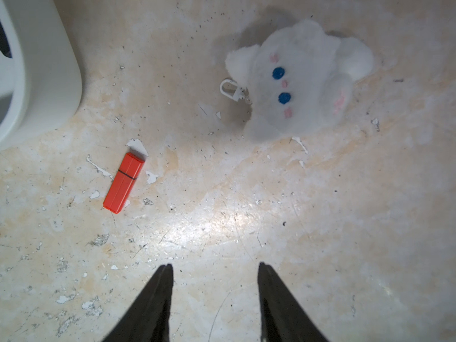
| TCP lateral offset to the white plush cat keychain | Right: 56 mm. |
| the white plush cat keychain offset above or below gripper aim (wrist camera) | Up: 77 mm. |
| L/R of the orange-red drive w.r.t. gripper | Left. |
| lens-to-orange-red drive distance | 173 mm. |
